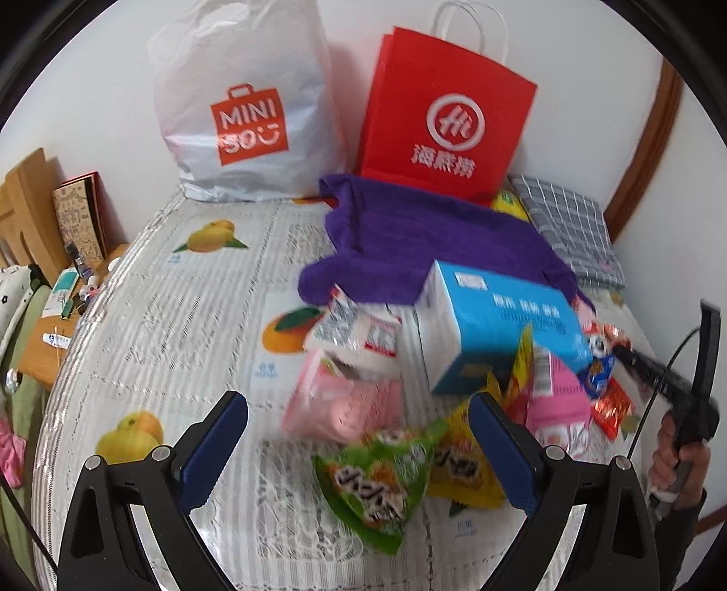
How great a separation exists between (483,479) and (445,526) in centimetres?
3.8

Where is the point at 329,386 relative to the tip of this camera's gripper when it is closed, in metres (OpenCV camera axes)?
(-0.018, 0.008, 0.036)

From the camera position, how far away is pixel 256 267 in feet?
0.834

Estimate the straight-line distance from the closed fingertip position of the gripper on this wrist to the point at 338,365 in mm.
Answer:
58

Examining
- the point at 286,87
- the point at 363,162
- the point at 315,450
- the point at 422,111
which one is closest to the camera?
the point at 315,450

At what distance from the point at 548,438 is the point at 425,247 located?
26.0 cm

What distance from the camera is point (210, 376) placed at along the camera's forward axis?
17.4 centimetres

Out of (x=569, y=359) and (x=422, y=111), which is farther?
(x=422, y=111)

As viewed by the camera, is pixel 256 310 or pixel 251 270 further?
pixel 251 270

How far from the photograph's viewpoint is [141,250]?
0.243 metres

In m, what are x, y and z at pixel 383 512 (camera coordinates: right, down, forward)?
(0.012, 0.099, 0.115)

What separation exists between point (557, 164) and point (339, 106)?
1.550 ft

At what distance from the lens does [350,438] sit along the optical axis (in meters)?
0.158

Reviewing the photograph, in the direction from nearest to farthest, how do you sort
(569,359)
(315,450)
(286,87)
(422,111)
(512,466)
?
(512,466) < (315,450) < (569,359) < (286,87) < (422,111)

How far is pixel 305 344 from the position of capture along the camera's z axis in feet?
0.610

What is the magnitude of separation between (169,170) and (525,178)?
0.696 m

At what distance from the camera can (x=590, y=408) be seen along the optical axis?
0.121 meters

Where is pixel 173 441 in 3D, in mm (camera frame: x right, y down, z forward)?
(-119, 81, 138)

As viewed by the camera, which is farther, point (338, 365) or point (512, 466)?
point (338, 365)

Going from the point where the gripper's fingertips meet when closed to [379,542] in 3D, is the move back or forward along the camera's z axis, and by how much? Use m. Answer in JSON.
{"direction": "back", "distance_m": 0.019}

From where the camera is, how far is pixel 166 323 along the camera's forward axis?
0.634 feet

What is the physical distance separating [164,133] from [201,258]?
0.207 meters

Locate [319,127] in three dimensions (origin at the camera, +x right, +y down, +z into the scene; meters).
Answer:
(-0.048, -0.229, 0.282)

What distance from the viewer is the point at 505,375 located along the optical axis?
188mm

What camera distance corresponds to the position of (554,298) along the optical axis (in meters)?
0.218

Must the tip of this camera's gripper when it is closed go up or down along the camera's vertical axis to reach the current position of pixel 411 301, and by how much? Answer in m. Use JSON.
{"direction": "up", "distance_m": 0.048}

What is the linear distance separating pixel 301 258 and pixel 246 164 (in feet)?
0.509
